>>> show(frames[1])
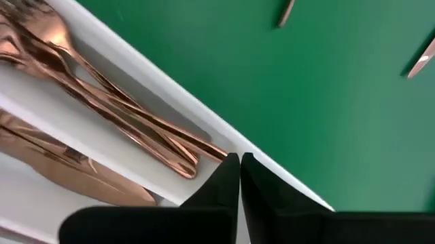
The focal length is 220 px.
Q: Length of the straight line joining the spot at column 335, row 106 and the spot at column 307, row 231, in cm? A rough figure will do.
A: ~20cm
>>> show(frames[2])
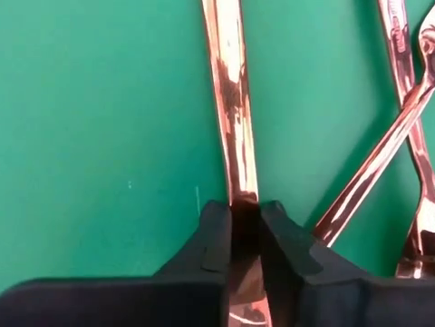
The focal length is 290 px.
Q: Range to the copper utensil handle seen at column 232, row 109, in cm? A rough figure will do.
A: ~10cm
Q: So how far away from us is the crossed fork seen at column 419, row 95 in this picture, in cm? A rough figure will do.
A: ~10cm
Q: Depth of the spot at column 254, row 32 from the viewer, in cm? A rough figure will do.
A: ~10cm
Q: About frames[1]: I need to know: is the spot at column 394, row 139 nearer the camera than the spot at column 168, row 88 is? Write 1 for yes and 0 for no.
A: 0
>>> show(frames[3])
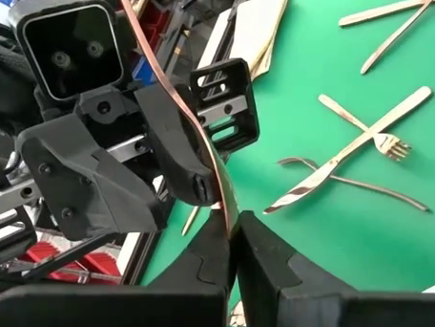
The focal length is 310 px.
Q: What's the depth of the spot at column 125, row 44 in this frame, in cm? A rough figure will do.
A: ~17cm
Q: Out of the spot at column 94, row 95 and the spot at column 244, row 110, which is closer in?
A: The spot at column 94, row 95
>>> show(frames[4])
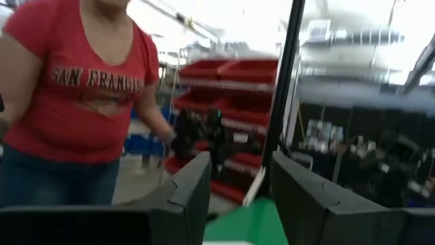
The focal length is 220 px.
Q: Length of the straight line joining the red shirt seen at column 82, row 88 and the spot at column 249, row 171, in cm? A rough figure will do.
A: ~134cm
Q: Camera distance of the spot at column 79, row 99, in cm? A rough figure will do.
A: ~62cm
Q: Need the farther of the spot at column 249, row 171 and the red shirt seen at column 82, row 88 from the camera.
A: The spot at column 249, row 171
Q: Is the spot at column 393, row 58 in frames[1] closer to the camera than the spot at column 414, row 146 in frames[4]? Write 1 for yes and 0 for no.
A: 1
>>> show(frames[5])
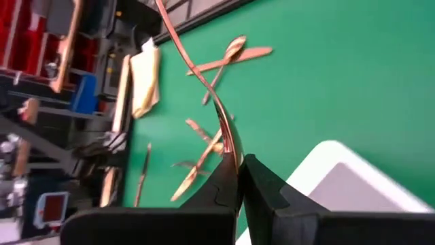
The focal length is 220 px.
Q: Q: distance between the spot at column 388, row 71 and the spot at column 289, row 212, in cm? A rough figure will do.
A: ~28cm
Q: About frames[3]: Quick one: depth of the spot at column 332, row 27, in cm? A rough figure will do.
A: ~47cm
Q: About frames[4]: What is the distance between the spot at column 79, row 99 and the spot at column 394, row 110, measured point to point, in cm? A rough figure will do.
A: ~434cm
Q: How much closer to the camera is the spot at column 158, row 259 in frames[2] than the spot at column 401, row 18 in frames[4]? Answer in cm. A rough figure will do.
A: 312cm
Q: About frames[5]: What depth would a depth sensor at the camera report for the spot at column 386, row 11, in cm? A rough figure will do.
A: ~26cm
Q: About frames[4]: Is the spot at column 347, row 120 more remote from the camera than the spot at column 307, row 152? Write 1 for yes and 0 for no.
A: 1
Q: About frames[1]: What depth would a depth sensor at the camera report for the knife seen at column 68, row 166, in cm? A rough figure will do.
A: ~15cm
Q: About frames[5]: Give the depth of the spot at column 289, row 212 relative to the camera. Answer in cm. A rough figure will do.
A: ~5cm
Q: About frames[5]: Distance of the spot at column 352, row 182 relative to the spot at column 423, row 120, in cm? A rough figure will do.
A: ~10cm
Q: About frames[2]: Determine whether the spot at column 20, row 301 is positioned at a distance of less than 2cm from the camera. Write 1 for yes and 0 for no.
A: 0
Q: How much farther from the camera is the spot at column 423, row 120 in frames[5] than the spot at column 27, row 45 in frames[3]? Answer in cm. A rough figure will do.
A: 8cm
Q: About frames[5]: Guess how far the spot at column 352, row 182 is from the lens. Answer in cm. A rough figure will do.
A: ~25cm
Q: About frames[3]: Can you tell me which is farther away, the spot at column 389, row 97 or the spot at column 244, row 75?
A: The spot at column 389, row 97
